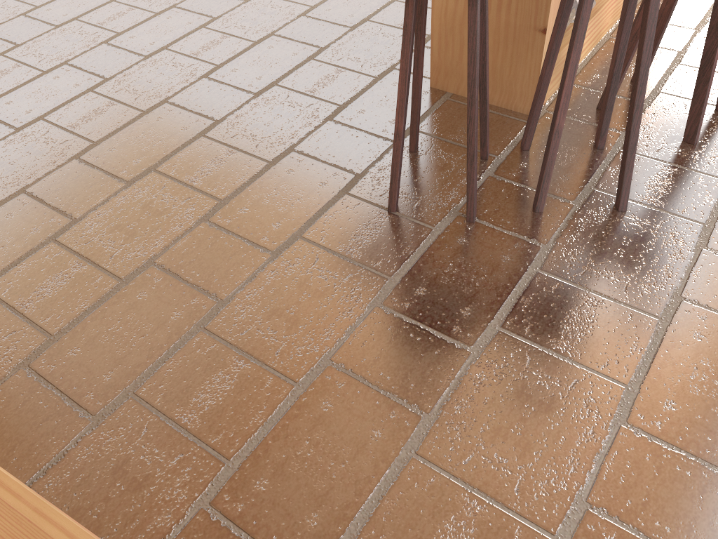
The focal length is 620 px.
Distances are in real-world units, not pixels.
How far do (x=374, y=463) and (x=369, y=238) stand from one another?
2.93 ft

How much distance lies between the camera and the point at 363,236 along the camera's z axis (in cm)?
232

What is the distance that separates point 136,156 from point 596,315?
6.67ft

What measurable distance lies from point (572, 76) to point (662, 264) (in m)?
0.71

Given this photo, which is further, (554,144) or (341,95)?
(341,95)

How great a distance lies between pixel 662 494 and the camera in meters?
1.58

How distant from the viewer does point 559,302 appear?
2038 mm

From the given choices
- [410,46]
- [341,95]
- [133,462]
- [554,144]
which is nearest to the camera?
[133,462]

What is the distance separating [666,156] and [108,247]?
2.25m

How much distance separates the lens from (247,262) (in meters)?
2.26

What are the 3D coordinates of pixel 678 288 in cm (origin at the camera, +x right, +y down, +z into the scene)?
(105, 6, 205)

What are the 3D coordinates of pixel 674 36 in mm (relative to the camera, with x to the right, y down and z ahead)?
(1638, -1209, 3225)

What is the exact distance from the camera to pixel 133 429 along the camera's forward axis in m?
1.81

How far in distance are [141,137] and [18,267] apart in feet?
2.83

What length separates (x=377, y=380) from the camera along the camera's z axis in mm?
1875

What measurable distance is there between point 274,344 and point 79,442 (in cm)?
63

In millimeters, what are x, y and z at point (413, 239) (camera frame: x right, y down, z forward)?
(200, -110, 2292)

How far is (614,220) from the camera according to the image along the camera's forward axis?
7.52ft

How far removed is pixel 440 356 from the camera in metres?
1.92

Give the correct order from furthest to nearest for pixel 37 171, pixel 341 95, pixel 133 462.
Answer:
pixel 341 95 > pixel 37 171 > pixel 133 462

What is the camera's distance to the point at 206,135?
286 centimetres

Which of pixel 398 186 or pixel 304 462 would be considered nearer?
pixel 304 462

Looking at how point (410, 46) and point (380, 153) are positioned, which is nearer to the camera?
point (410, 46)
